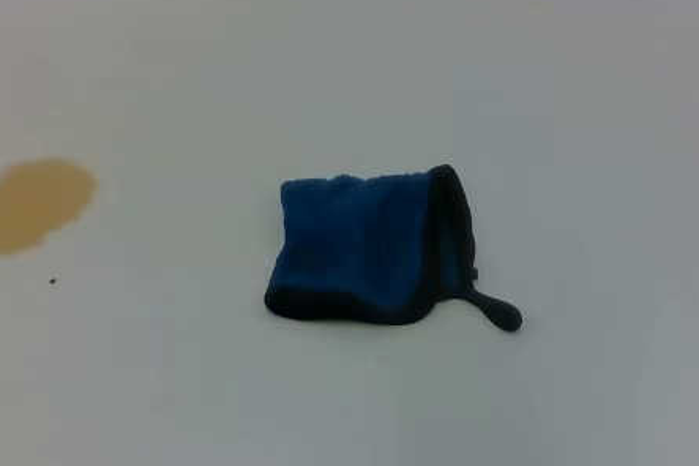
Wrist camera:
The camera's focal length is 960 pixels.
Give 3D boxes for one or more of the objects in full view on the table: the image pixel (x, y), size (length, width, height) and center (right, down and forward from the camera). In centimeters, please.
- blue folded cloth: [387, 248], [14.4, 10.2, 2.1], [2.7, 1.0, 58.4] cm

